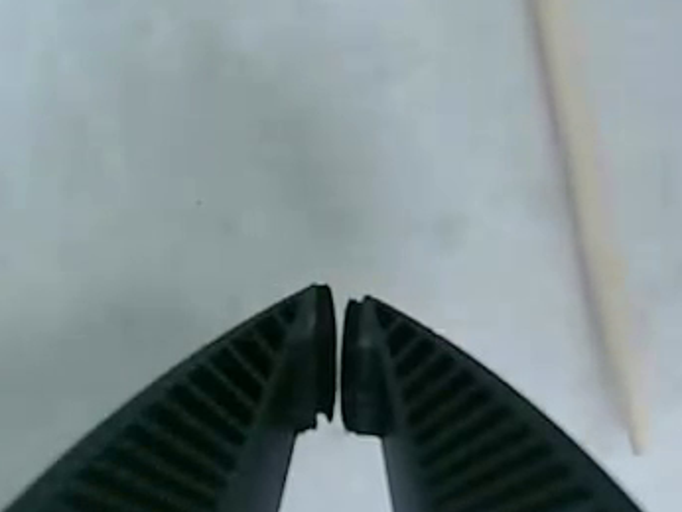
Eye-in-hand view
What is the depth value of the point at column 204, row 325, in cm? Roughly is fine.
15 centimeters.
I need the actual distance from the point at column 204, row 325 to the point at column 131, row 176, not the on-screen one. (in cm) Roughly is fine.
3 centimeters.
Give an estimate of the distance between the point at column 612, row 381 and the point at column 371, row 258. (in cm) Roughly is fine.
5 centimeters.
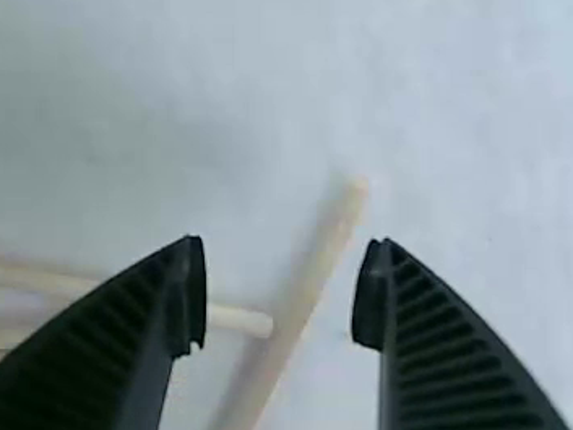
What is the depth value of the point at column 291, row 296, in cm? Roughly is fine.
17 centimeters.
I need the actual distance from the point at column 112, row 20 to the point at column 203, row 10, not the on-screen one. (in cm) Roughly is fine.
2 centimeters.
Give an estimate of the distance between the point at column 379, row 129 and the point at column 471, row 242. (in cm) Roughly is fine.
3 centimeters.
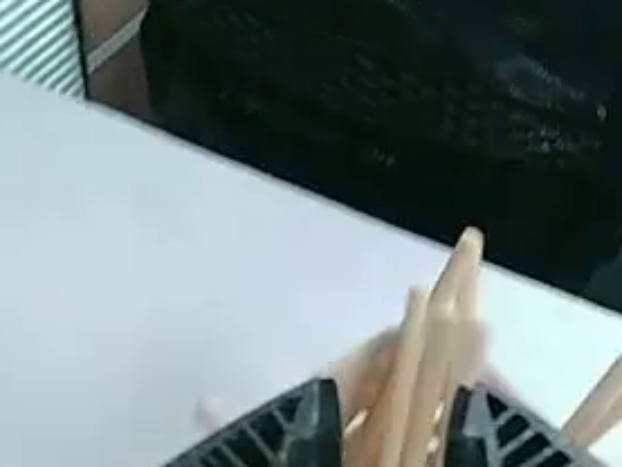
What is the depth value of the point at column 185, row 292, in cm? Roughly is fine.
47 centimeters.
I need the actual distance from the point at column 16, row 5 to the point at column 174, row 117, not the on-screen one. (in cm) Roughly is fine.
33 centimeters.
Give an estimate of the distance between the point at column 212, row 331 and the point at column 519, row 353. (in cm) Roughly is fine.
14 centimeters.
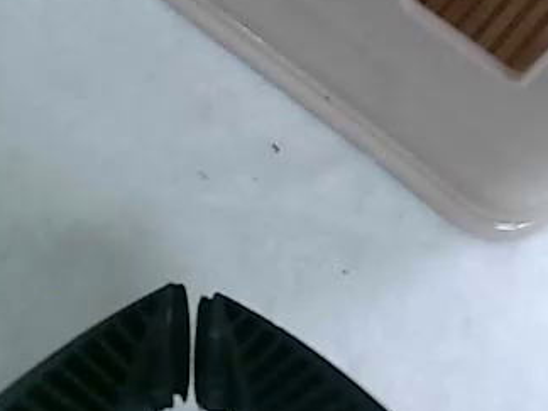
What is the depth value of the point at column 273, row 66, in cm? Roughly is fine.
18 centimeters.
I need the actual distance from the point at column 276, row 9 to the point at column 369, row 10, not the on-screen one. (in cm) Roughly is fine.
3 centimeters.
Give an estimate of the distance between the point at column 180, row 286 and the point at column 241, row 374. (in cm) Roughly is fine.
3 centimeters.
